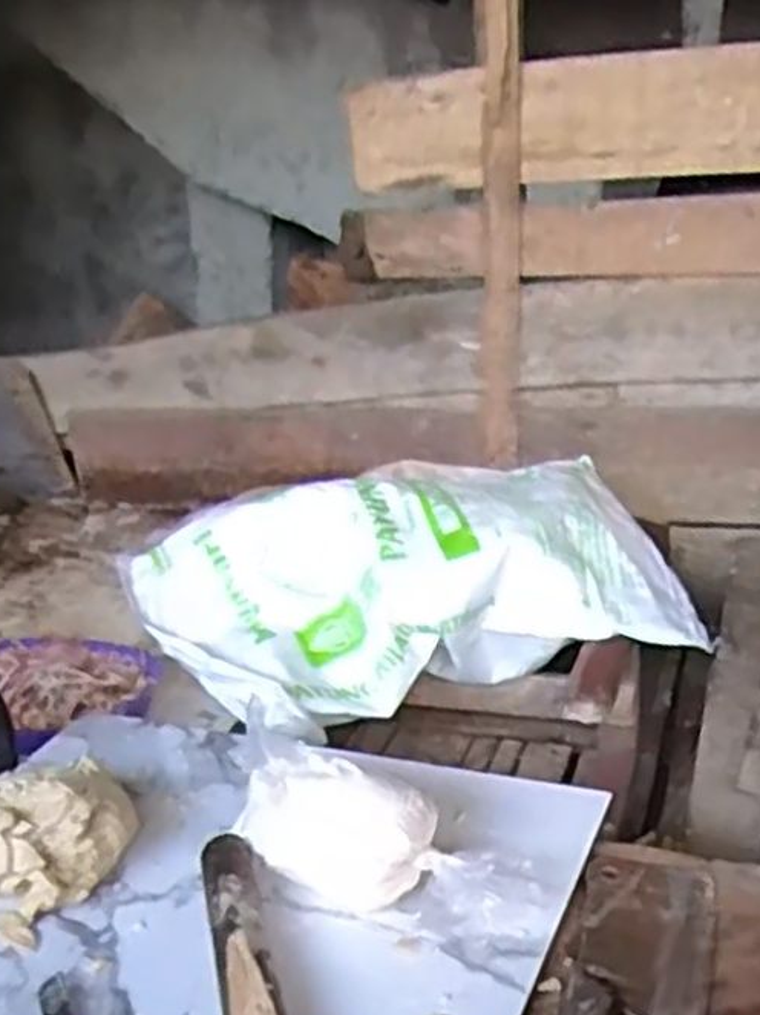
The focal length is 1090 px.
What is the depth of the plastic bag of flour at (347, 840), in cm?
75.5
